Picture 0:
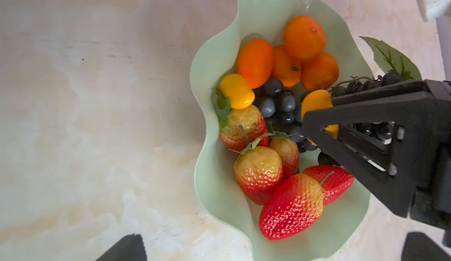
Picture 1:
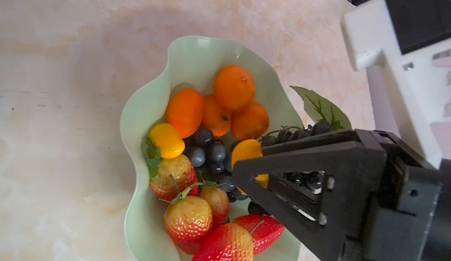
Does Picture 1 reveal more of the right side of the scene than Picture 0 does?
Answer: Yes
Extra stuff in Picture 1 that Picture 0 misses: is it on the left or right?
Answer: Right
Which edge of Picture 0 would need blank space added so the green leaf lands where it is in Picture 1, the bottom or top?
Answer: Top
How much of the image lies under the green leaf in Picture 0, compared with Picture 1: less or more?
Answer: More
